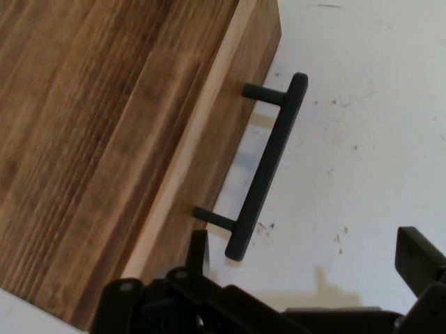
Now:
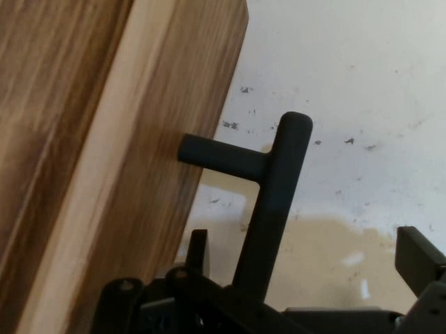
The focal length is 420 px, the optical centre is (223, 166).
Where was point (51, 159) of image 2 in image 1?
[200, 72]
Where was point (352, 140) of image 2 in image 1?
[335, 101]
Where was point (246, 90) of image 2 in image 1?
[277, 74]
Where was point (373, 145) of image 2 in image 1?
[346, 104]
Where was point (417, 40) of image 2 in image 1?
[375, 49]
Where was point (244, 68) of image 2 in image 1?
[277, 62]
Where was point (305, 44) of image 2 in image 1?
[313, 50]
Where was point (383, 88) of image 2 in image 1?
[354, 74]
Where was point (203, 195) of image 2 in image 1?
[250, 129]
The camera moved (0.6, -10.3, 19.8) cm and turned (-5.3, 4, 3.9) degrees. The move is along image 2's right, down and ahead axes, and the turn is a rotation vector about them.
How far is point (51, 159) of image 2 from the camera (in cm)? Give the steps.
In image 1: (200, 72)
Lens distortion: small
Without the rotation = (200, 72) rotated by (5.3, -4, -3.9) degrees = (162, 32)
Disparity in y = 32 − 159 = -127 px
Pixels from centre = 32 − 166 = -134 px
Depth = (focal length × move down − pixels from centre × move ahead) ÷ disparity = (420 × (-10.3) − (-134) × 19.8) ÷ (-127) = (-4326 − (-2653.2)) ÷ (-127) = -1672.8 ÷ (-127) = 13.2 cm
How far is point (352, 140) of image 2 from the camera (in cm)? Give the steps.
In image 1: (335, 101)
Lens distortion: small
Without the rotation = (335, 101) rotated by (5.3, -4, -3.9) degrees = (300, 55)
Disparity in y = 55 − 140 = -85 px
Pixels from centre = 55 − 166 = -111 px
Depth = (focal length × move down − pixels from centre × move ahead) ÷ disparity = (420 × (-10.3) − (-111) × 19.8) ÷ (-85) = (-4326 − (-2197.8)) ÷ (-85) = -2128.2 ÷ (-85) = 25.0 cm
